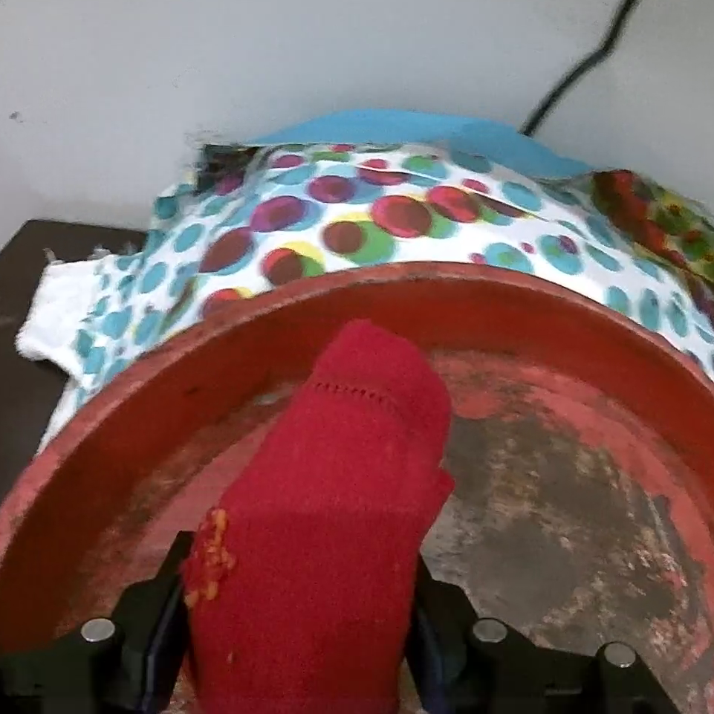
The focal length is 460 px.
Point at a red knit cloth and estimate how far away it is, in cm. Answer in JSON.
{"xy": [299, 573], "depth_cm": 8.5}
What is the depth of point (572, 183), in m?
0.205
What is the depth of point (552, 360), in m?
0.167
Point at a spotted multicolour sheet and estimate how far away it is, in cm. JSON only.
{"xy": [302, 210], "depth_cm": 19.1}
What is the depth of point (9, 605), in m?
0.103
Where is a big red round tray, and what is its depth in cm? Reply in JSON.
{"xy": [612, 505], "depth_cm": 14.7}
